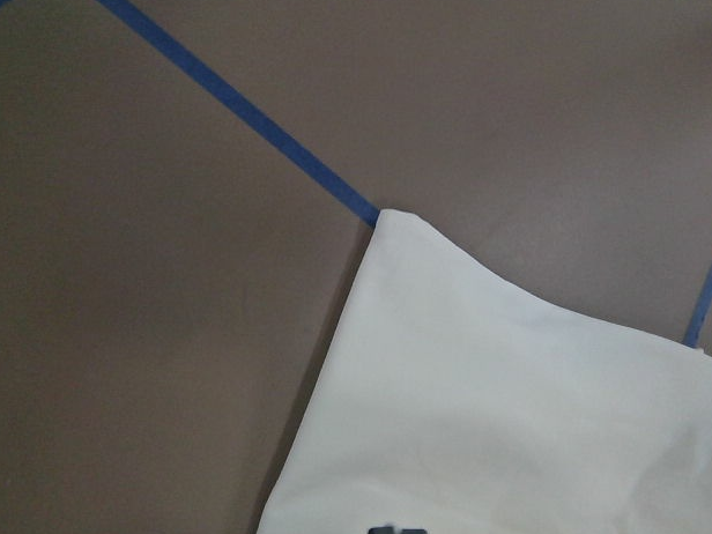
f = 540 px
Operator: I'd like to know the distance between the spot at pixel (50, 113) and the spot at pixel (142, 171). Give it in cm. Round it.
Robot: I'd say 5 centimeters.
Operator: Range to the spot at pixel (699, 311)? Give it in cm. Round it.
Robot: 34 centimeters.
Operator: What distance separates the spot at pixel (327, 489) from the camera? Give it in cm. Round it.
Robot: Roughly 24 centimeters from the viewpoint.
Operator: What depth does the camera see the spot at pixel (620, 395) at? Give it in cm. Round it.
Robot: Estimated at 30 centimeters.
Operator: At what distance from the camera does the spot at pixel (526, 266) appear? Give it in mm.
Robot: That's 302 millimeters.
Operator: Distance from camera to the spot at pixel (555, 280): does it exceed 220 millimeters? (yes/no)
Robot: yes
